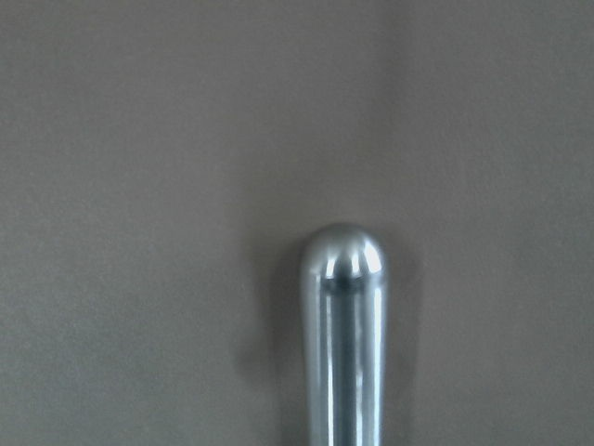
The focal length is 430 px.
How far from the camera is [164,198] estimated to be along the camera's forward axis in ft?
0.395

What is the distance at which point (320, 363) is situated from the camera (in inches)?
5.23

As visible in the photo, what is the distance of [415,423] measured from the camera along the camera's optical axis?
0.165 m

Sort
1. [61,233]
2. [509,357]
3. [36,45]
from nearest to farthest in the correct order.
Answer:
[36,45], [61,233], [509,357]

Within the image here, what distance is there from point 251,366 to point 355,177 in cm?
7.7

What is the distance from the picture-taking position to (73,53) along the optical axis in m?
0.103

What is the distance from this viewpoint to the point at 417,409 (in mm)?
161

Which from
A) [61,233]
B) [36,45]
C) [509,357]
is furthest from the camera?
[509,357]

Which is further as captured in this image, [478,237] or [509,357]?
[509,357]

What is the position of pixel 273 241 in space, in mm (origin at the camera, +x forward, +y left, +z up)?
(127, 7, -5)

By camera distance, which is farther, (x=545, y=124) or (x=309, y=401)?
(x=309, y=401)

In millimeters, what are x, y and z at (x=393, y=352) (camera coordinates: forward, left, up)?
(148, -33, -44)

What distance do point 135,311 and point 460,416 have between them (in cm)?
12.5

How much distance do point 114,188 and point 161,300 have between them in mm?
39

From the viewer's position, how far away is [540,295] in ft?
0.454

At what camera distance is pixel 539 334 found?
0.146 metres

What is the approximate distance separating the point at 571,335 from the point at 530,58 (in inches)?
3.76

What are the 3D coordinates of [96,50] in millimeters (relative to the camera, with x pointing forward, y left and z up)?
(102, 48, 42)

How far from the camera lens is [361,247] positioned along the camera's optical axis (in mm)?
124

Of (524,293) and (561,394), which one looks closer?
(524,293)

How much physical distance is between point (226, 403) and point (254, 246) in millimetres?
68

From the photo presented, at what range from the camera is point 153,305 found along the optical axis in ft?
0.451

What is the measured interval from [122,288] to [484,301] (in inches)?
4.52
